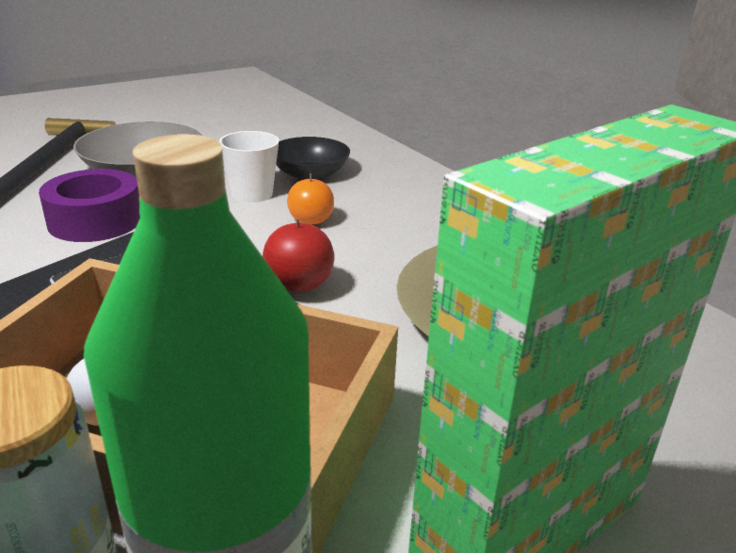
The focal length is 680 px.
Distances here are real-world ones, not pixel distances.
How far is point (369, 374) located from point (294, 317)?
0.239m

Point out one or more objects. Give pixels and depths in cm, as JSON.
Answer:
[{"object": "hammer", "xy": [44, 154], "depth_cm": 100.4}, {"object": "bottle", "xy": [201, 375], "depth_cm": 23.9}, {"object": "cup", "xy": [250, 164], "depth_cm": 89.7}]

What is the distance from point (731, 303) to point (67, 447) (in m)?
2.553

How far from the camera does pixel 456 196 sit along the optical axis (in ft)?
0.958

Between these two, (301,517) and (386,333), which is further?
(386,333)

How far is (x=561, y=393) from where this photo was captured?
0.335 metres

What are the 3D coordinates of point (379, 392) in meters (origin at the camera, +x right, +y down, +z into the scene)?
(0.009, 0.091, 0.536)

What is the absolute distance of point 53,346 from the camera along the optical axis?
0.593 meters

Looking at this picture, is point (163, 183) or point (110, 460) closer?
point (163, 183)

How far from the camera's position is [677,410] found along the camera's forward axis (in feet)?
1.953

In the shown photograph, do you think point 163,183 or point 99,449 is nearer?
point 163,183

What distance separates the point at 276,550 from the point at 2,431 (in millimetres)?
159

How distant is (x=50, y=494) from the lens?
36.1 centimetres

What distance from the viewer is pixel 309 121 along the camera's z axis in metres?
1.243

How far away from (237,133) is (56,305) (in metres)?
0.429

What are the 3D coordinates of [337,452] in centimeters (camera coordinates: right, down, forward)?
(-2.0, 11.6, 44.8)

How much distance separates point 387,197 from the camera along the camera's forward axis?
3.162 ft

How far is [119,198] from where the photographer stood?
0.820 metres
